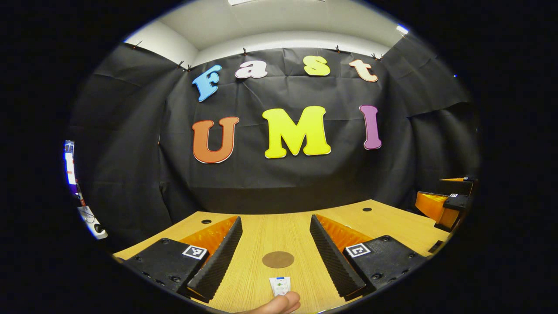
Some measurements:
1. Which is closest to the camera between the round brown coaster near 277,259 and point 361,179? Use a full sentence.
Of the round brown coaster near 277,259 and point 361,179, the lower depth value goes to the round brown coaster near 277,259.
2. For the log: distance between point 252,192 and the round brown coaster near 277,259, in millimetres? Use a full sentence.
distance from point 252,192 to the round brown coaster near 277,259 is roughly 424 mm
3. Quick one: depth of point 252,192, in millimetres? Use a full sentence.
The image puts point 252,192 at a depth of 686 mm.
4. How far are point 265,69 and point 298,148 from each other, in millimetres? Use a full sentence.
In the real scene, point 265,69 and point 298,148 are separated by 634 mm, point to point.
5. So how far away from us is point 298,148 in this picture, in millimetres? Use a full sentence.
The distance between the camera and point 298,148 comes out to 694 mm.
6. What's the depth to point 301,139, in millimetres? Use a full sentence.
The camera sees point 301,139 at a depth of 694 mm.
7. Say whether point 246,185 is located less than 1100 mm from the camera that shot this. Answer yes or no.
Yes.
